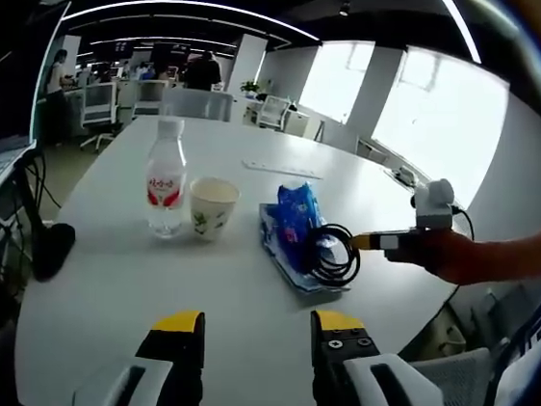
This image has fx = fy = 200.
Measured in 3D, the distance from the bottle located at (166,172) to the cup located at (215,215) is 0.090 metres.
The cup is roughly 0.060 metres across.
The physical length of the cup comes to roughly 0.095 metres.
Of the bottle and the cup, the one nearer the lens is the bottle.
